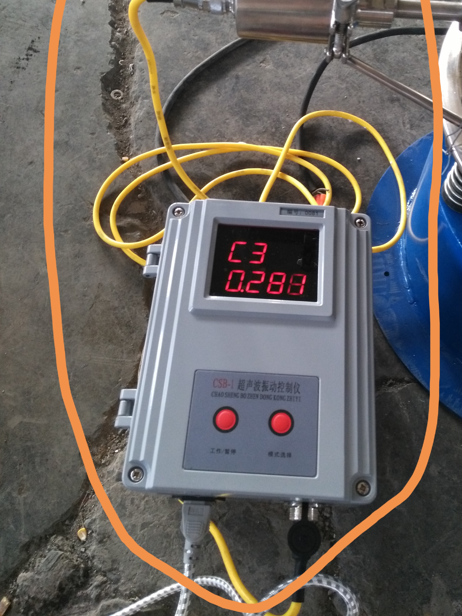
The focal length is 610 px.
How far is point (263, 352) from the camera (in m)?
0.57
